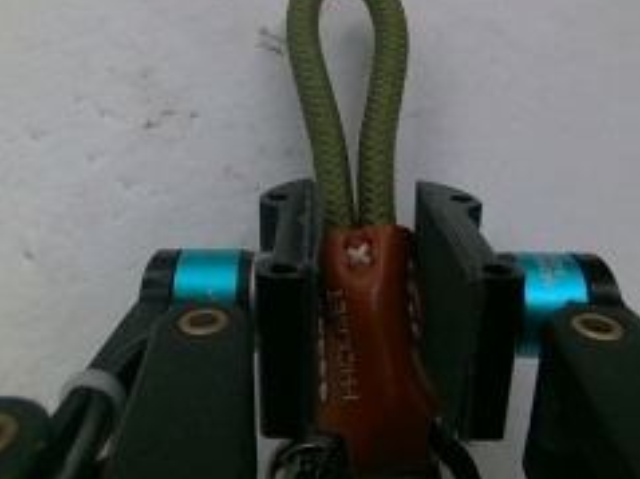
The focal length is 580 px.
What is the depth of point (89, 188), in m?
0.128
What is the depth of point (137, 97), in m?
0.137
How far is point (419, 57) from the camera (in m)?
0.139
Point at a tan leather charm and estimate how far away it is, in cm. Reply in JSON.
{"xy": [376, 410], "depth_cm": 8.5}
